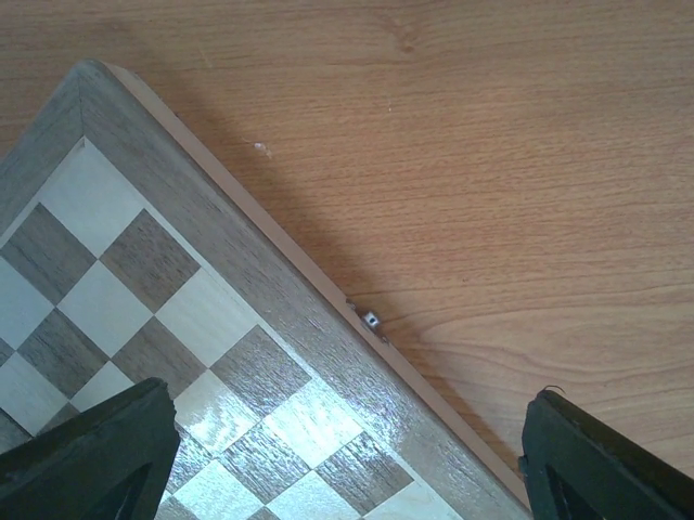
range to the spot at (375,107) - 16.6 centimetres
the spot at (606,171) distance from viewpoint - 16.3 centimetres
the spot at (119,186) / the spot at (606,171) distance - 18.6 centimetres
